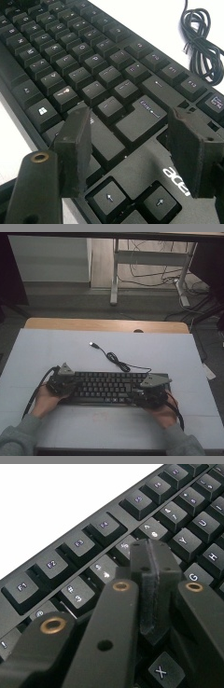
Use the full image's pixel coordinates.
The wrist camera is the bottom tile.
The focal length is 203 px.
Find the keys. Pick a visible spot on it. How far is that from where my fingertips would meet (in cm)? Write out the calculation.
Where the fingertips would meet: at (141, 567), depth: about 10.8 cm
Keys: at (209, 534), depth: about 12.2 cm
Forward = object depth - fingertip depth = 12.2 - 10.8 = 1.4 cm
Right of the fingertips: about 4.2 cm
Down from the fingertips: about -2.0 cm
Total distance = sqrt(forward^2 + right^2 + down^2) = sqrt(1.4^2 + 4.2^2 + (-2.0)^2) = 4.9 cm
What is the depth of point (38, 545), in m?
0.136
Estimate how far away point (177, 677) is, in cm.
9.1
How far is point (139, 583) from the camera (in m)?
0.081
